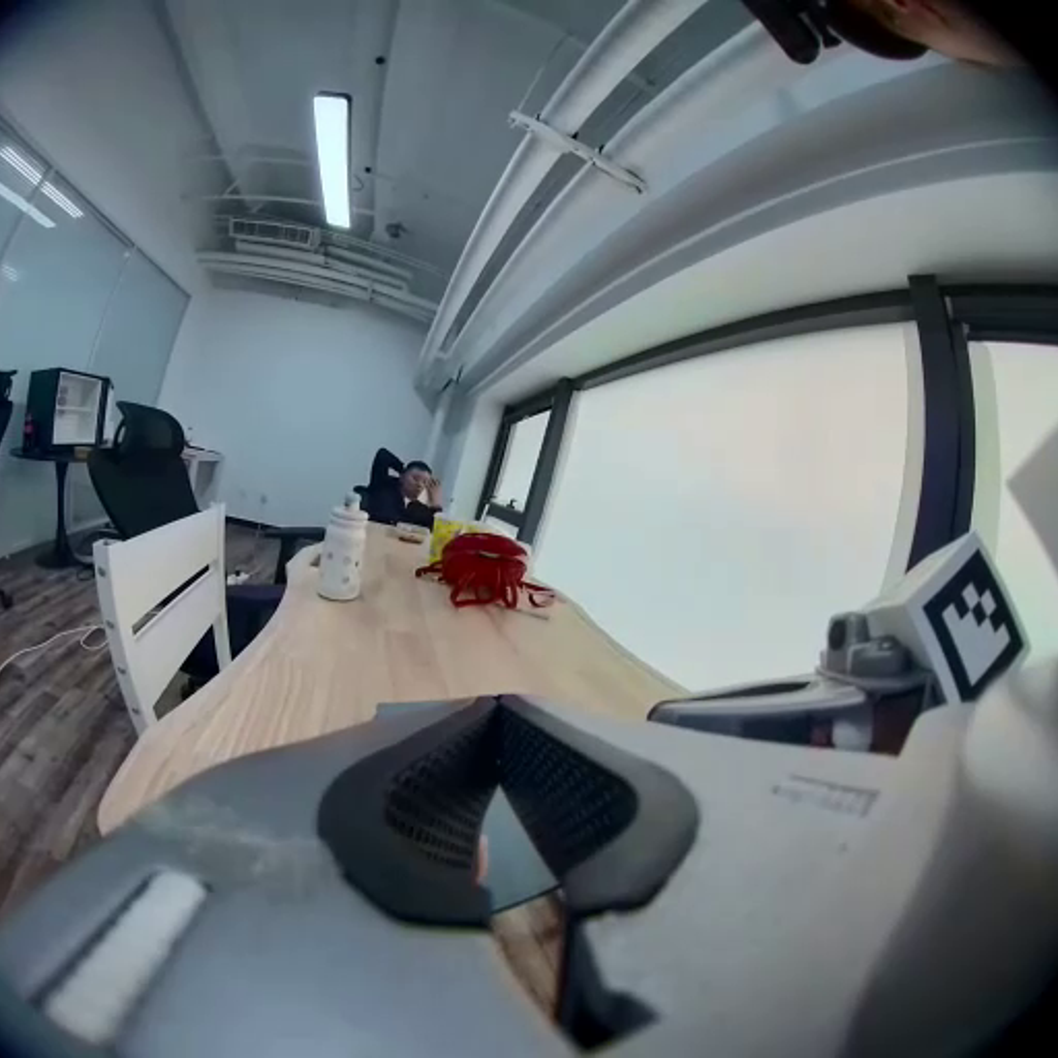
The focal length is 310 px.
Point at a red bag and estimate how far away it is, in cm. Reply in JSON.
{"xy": [482, 571], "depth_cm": 68.3}
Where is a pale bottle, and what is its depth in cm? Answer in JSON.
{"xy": [344, 552], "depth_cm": 51.5}
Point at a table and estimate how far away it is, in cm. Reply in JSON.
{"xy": [335, 664], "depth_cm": 35.7}
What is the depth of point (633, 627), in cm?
108.7
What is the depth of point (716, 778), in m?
0.04
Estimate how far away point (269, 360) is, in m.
2.64
